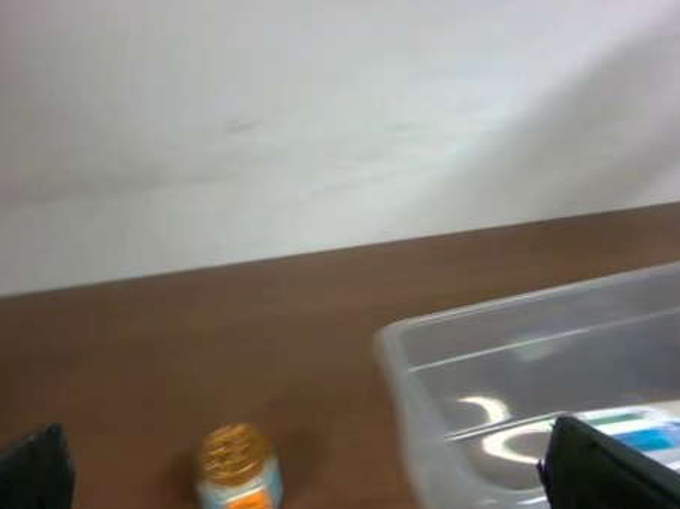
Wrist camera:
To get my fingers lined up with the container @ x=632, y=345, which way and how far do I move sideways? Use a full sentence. With respect to the gripper tips, the lateral displacement of the container @ x=632, y=345 is 21.3cm right.
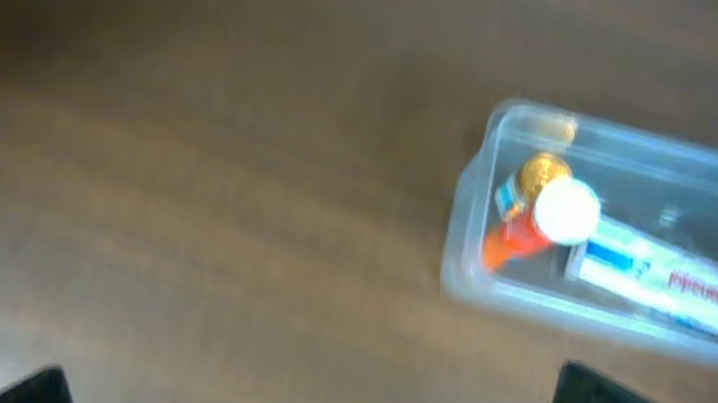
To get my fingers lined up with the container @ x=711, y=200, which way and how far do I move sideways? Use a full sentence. With respect to the gripper tips, the lateral displacement of the container @ x=711, y=200 is 30.5cm right.
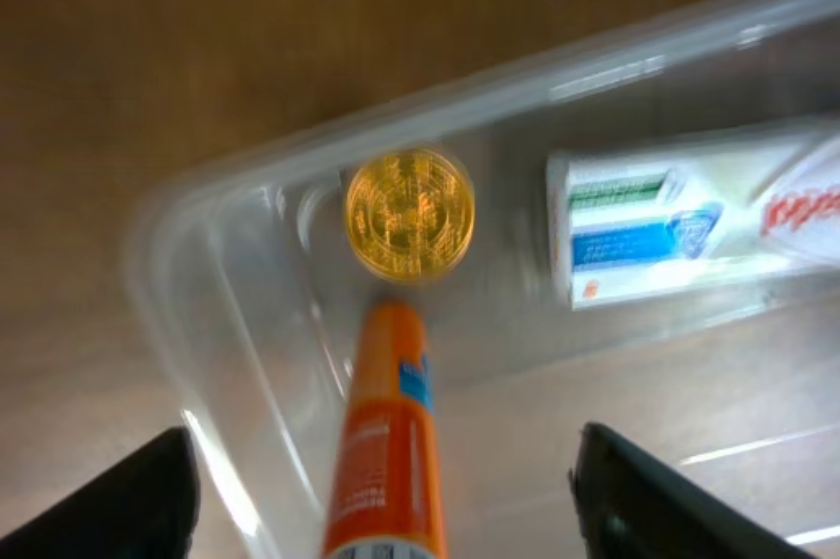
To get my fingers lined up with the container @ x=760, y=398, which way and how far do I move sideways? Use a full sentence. With respect to the gripper tips, the lateral displacement of the container @ x=760, y=398 is 16.9cm right.
